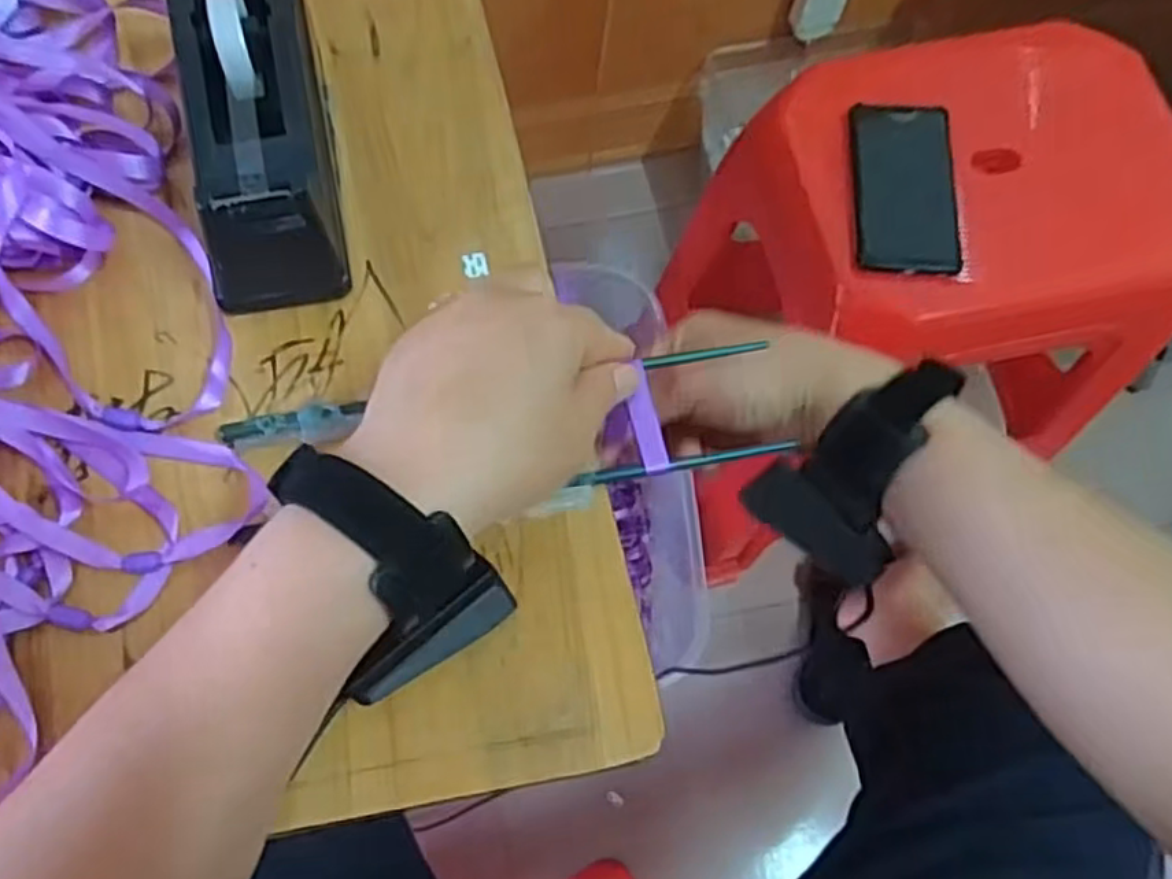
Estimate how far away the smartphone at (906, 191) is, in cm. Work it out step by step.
Edges: (900, 107), (910, 275)
True size across the view ≈ 13.1 cm
Size in the image = √((910 − 900)² + (275 − 107)²) = 168 px
Focal length ≈ 880 px
Depth = focal length × true size ÷ size in the image = 880 × 13.1 ÷ 168 = 68.6 cm
